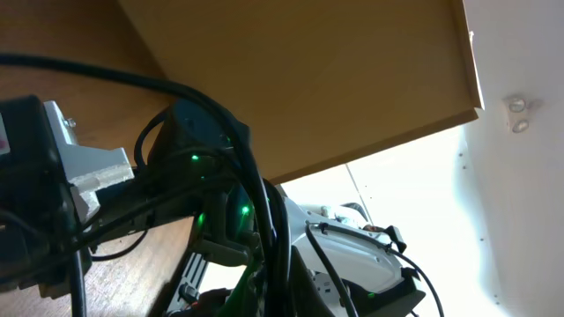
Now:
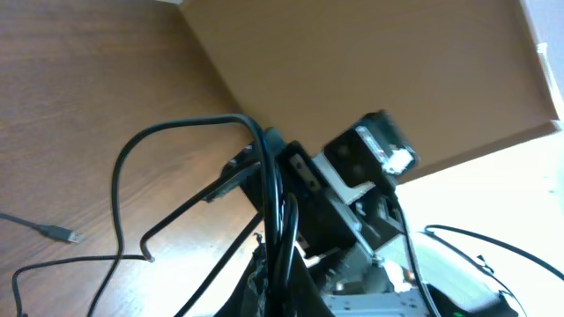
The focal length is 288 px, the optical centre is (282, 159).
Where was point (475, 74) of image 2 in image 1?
[412, 57]
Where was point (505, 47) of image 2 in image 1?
[440, 32]
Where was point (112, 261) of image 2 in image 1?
out of view
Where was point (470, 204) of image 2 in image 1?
[400, 179]
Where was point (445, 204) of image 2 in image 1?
[379, 179]
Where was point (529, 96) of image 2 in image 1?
[457, 83]
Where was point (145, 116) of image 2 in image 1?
[22, 83]
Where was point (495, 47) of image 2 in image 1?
[432, 31]
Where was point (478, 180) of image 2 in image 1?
[409, 157]
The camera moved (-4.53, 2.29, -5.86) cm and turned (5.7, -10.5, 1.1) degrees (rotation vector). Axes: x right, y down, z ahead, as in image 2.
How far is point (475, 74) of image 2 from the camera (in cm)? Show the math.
In image 1: (412, 57)
Lens distortion: small
Corrected for the turn = (412, 57) rotated by (-5.7, 10.5, -1.1) degrees = (474, 76)
Disparity in y = 76 - 74 = 2 px, too small to triangulate
Estimated depth ≈ 74.5 cm
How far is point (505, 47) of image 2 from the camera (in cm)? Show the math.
In image 1: (440, 32)
Lens distortion: small
Corrected for the turn = (440, 32) rotated by (-5.7, 10.5, -1.1) degrees = (506, 48)
Disparity in x = 506 - 505 = 1 px, too small to triangulate
Estimated depth ≈ 70.6 cm
